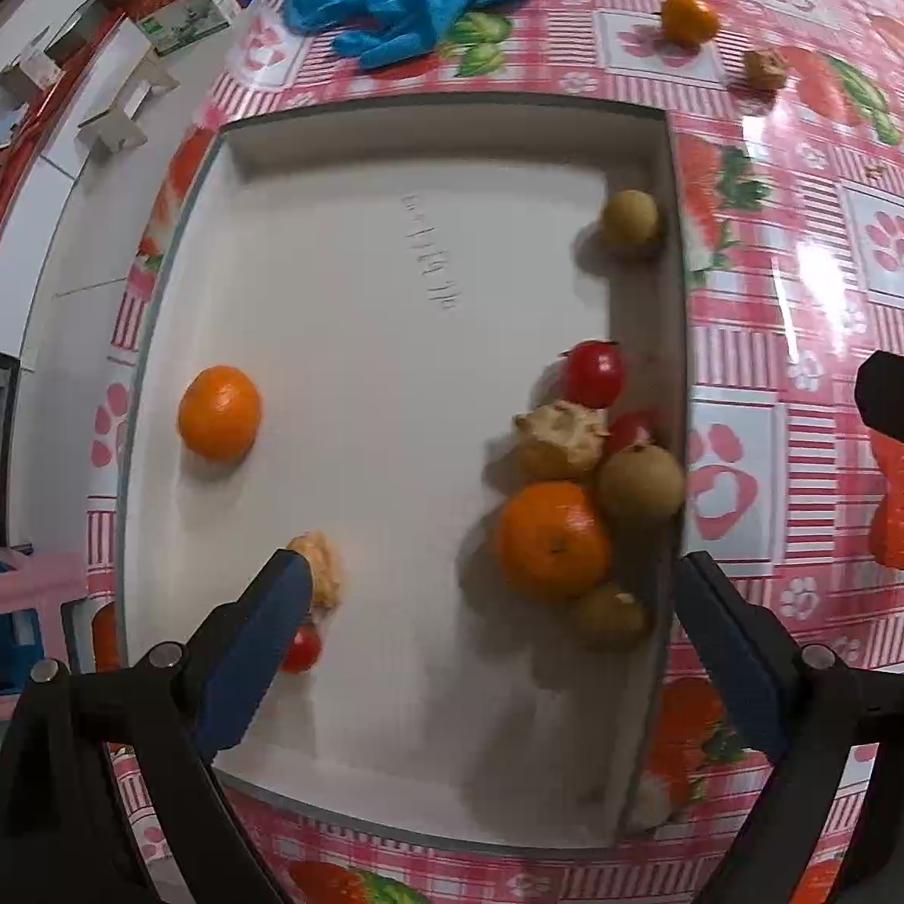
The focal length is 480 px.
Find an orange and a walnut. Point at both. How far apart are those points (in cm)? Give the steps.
Orange: at (218, 413), depth ≈ 15.7 cm
Walnut: at (559, 439), depth ≈ 14.7 cm
Offset in the image plane ≈ 12.1 cm
Depth offset = 15.7 − 14.7 = 1.0 cm
Total distance = √(offset in the image plane² + depth offset²) = √(12.1² + 1.0²) = 12.1 cm
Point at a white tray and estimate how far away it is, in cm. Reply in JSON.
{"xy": [409, 145], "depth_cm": 19.4}
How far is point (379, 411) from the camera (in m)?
0.18
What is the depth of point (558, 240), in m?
0.18
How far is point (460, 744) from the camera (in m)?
0.16
